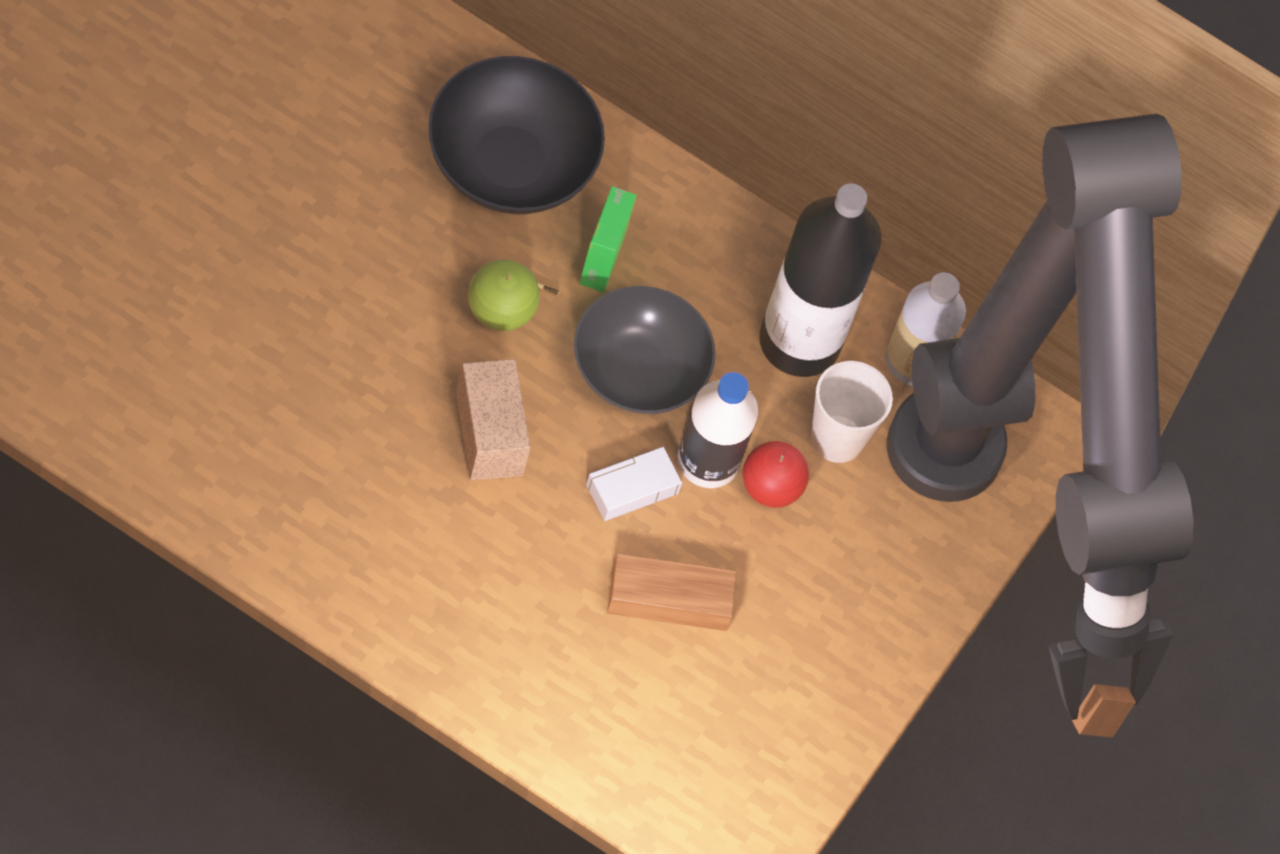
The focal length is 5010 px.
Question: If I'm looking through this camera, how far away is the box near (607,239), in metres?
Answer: 5.19m.

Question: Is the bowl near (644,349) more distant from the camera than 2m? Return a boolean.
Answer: True

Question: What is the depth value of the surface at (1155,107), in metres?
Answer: 5.40m.

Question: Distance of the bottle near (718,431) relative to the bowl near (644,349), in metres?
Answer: 0.20m.

